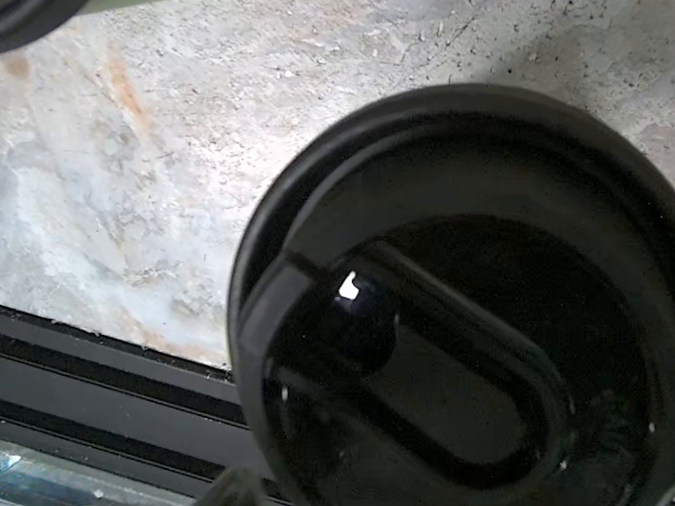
Depth comparison of pixel column 61, row 505 and pixel column 77, row 91: the farther is pixel column 61, row 505.
Depth comparison of pixel column 257, row 107 and pixel column 386, row 276: the farther is pixel column 257, row 107.
The camera sees pixel column 551, row 193 at a depth of 8 cm.
Pixel column 196, row 486 lies at roughly 10 cm from the camera.
distance from pixel column 626, row 487 to pixel column 257, row 107 is roughly 17 cm
Pixel column 626, row 487 sits 9 cm from the camera.
